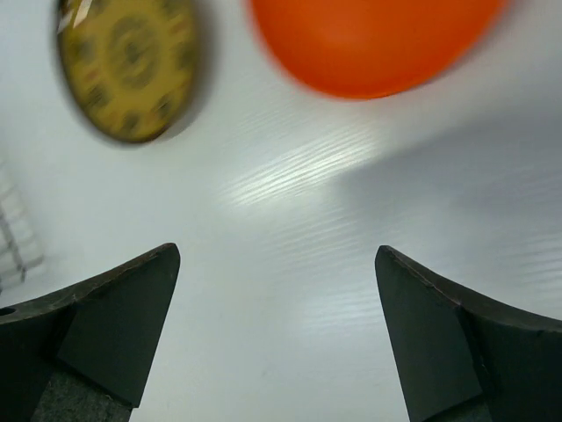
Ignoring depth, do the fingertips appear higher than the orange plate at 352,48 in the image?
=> No.
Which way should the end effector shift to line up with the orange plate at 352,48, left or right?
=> Right, judging by the image.
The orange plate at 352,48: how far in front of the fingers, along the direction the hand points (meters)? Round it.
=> The orange plate at 352,48 is 0.12 m ahead.
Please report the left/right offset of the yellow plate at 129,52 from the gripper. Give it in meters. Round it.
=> About 0.13 m to the left.
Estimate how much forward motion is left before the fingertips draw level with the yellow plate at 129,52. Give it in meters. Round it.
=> 0.19 m ahead.
